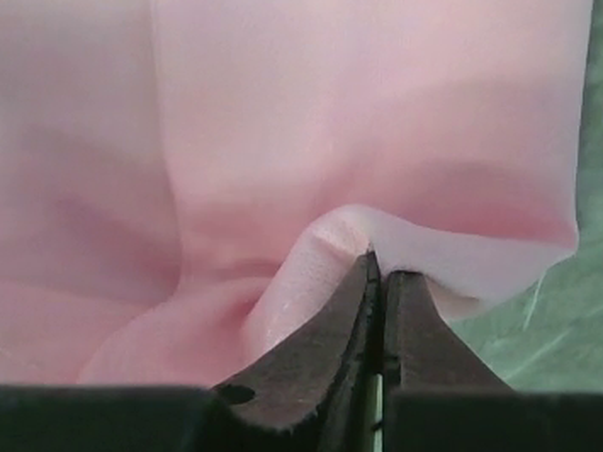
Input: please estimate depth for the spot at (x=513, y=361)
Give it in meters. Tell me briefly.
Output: 0.223 meters or so.
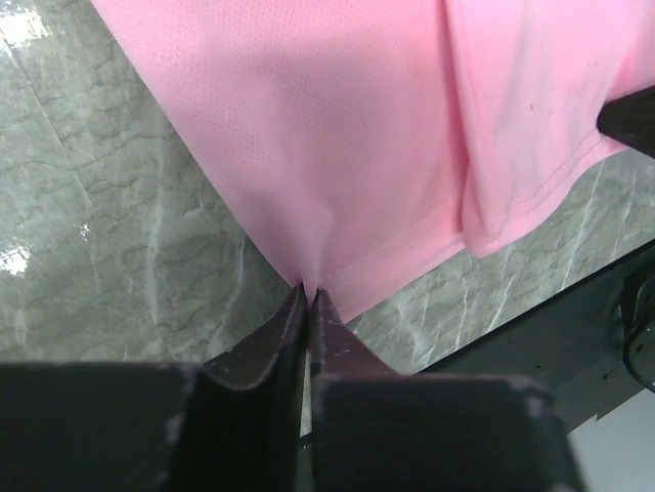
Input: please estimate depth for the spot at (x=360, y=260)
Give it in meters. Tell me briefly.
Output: 0.154 meters or so.
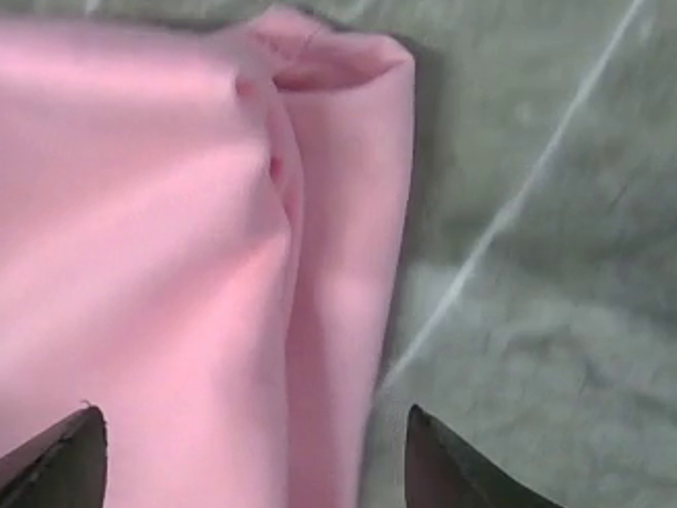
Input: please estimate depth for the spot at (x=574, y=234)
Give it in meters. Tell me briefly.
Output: 0.178 meters or so.
